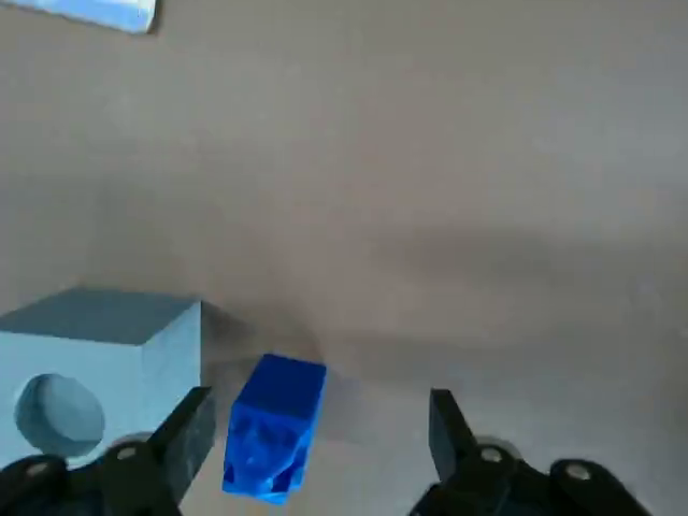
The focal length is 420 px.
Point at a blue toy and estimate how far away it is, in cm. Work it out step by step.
Pixel: (275, 411)
Endpoints: (230, 418), (313, 437)
Size in the image = sqrt((313 - 230)^2 + (437 - 418)^2) = 85 px
Actual size: about 4.7 cm
Distance = focal length * actual size / size in the image = 420 * 4.7 / 85 = 23.2 cm
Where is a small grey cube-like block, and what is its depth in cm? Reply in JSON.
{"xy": [99, 362], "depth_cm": 21.3}
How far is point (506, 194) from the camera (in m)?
0.263
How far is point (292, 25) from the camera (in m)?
0.246
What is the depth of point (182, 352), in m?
0.263
